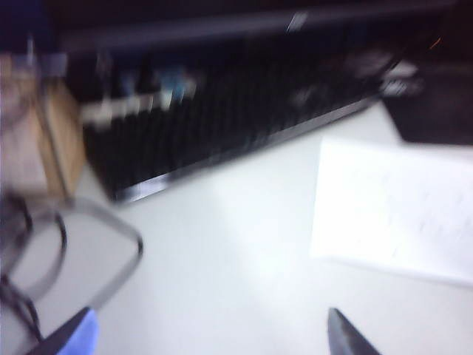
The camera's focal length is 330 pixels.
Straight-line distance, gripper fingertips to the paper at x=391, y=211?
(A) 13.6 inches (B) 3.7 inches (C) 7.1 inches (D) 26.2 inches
(A) 13.6 inches
